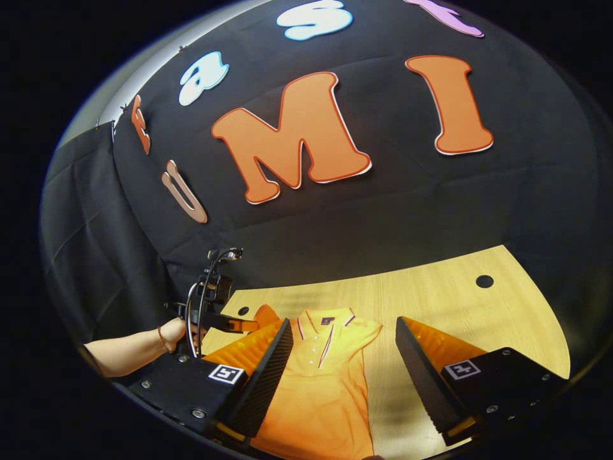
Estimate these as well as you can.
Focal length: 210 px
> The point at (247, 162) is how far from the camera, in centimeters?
52.7 centimeters.
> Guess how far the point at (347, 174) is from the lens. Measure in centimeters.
It's about 46.8 centimeters away.
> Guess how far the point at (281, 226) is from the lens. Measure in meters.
It's roughly 0.628 meters from the lens.
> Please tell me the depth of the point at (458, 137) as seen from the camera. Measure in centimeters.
Its depth is about 31.7 centimeters.
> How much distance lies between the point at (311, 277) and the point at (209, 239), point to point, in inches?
Around 17.6 inches.
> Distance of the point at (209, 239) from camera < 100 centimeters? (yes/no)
Yes
